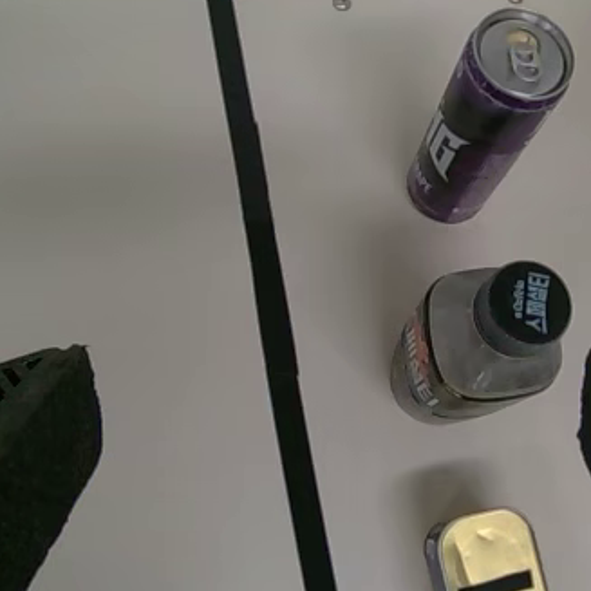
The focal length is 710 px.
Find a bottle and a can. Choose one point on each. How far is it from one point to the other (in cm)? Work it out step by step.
Bottle: pixel (476, 351), depth ≈ 32.6 cm
Can: pixel (517, 62), depth ≈ 35.8 cm
Difference across the image ≈ 14.7 cm
Depth difference = 35.8 − 32.6 = 3.2 cm
Straight-line distance = √(difference across the image² + depth difference²) = √(14.7² + 3.2²) = 15.0 cm
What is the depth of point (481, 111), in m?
0.368
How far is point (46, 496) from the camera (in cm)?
9.3
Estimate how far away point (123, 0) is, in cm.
49.5
